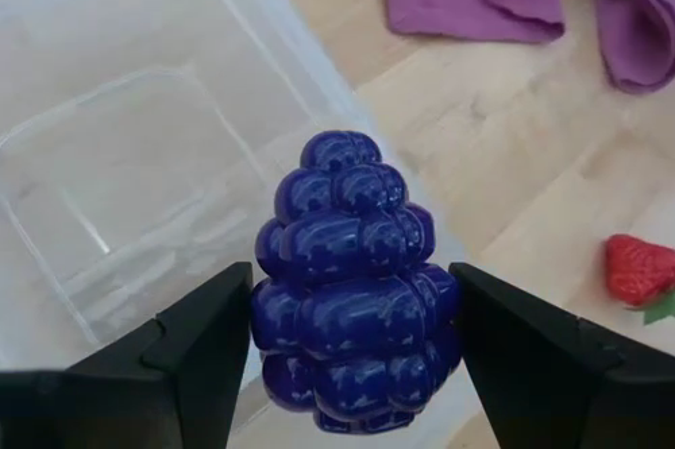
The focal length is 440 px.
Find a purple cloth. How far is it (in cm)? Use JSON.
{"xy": [473, 2], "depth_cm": 22.9}
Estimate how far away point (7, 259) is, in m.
0.144
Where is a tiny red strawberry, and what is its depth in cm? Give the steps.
Location: (644, 266)
Edges: (631, 305), (650, 245)
Size in pixels = √((650 − 631)² + (305 − 245)²) = 63 px
Real size ≈ 3.0 cm
Depth = focal length × real size / size in pixels = 440 × 3.0 / 63 = 21.0 cm
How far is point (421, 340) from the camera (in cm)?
8.6
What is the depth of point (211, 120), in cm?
17.5
